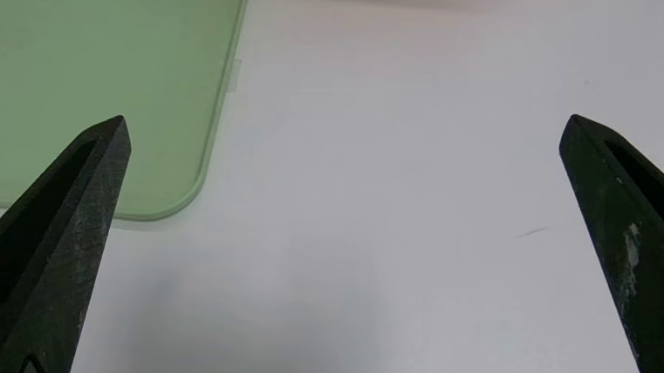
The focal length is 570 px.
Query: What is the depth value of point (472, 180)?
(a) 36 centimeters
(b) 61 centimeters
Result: (a) 36 centimeters
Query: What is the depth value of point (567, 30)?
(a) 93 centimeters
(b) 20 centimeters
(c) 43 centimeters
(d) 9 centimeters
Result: (c) 43 centimeters
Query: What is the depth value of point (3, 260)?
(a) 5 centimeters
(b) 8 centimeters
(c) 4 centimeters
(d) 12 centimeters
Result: (b) 8 centimeters
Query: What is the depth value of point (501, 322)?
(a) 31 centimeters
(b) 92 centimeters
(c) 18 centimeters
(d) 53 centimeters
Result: (a) 31 centimeters
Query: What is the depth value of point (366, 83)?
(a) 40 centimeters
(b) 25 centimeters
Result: (a) 40 centimeters
